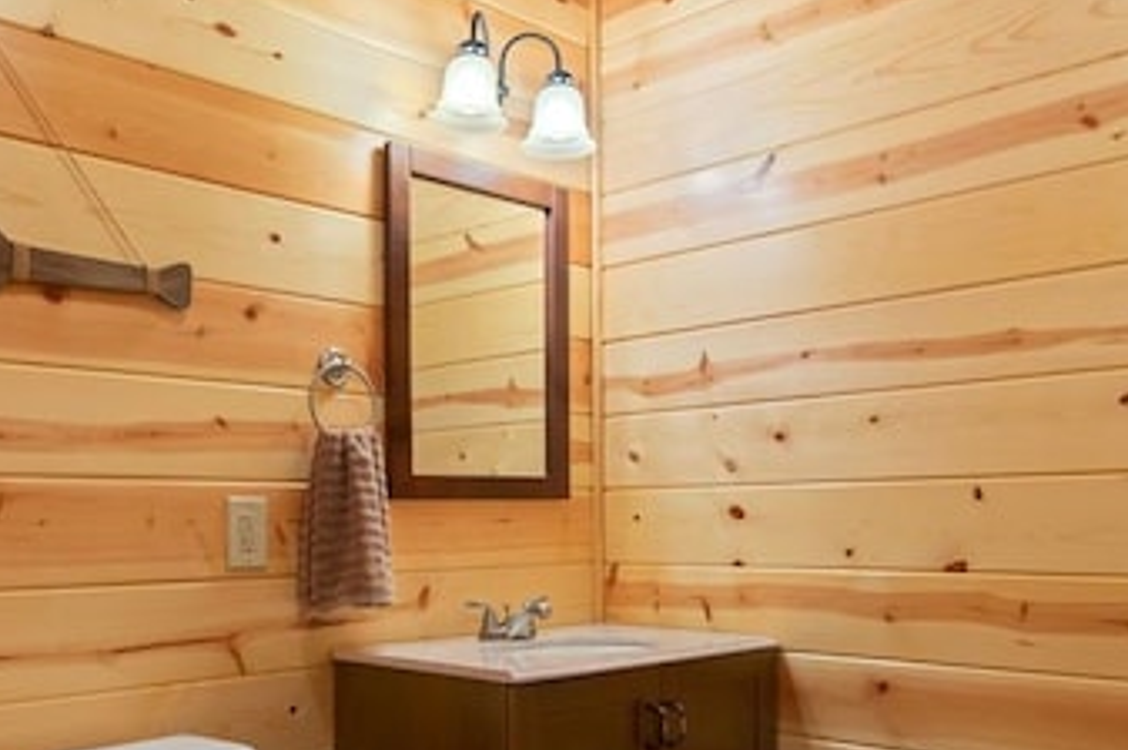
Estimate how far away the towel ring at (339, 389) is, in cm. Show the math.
Opposite edges: (336, 346), (336, 429)
Physical span ≈ 15.1 cm
Apparent span = 429 - 346 = 83 px
Focal length ≈ 1170 px
Distance from the camera = focal length × physical span / apparent span = 1170 × 15.1 / 83 = 212.9 cm
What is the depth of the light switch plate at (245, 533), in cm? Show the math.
Opposite edges: (247, 495), (247, 571)
Physical span ≈ 13.1 cm
Apparent span = 571 - 495 = 76 px
Distance from the camera = focal length × physical span / apparent span = 1170 × 13.1 / 76 = 201.7 cm
